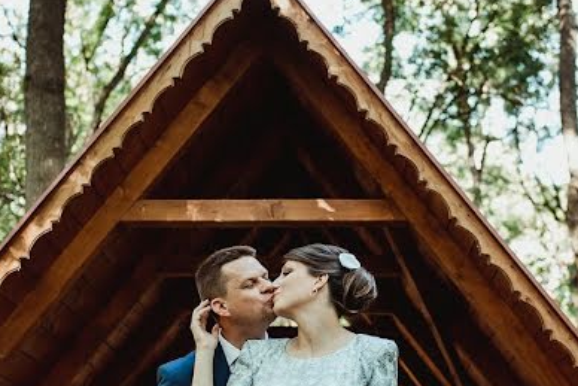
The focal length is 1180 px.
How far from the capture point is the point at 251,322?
4.44 metres

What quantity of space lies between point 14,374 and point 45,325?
0.30 m

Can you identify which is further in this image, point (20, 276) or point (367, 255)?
point (367, 255)

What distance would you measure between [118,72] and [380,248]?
1224cm

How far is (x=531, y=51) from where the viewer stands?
21.3 m

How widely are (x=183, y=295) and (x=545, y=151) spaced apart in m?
16.0

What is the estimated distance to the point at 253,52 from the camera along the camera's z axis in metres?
5.72

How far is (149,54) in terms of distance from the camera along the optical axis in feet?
70.4

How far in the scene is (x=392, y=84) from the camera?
22498 millimetres

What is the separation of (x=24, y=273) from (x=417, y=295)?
273 cm

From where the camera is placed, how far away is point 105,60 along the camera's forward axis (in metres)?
22.6

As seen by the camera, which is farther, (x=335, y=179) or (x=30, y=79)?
(x=30, y=79)

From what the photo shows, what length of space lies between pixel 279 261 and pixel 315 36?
4.13 m

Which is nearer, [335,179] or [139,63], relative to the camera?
[335,179]

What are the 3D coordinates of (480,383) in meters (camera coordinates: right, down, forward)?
(1.14, 1.13, 6.96)

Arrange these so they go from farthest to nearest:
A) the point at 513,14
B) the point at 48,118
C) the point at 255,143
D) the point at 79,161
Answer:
the point at 513,14, the point at 48,118, the point at 255,143, the point at 79,161

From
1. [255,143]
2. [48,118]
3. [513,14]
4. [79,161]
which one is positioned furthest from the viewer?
[513,14]

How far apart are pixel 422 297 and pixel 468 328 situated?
1.44ft

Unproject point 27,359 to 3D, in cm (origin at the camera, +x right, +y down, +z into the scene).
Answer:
(-138, 88, 622)

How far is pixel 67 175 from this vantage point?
206 inches

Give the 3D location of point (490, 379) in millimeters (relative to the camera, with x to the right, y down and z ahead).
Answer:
(1113, 1026, 6466)

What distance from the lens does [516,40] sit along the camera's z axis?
2117 centimetres

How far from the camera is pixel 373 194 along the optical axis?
21.5 feet
